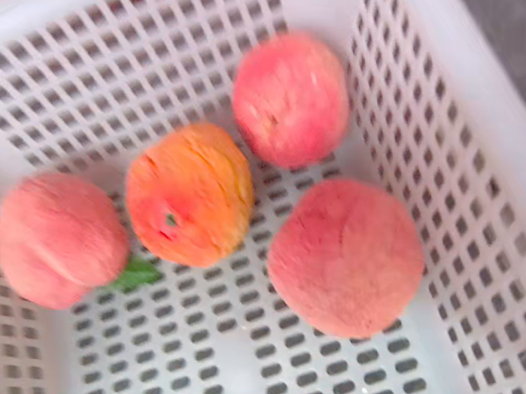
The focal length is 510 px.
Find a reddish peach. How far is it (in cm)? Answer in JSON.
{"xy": [290, 95], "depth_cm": 24.3}
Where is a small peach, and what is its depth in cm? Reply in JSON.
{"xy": [190, 182], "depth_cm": 23.2}
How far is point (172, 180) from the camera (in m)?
0.235
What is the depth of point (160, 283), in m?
0.288
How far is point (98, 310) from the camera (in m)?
0.291
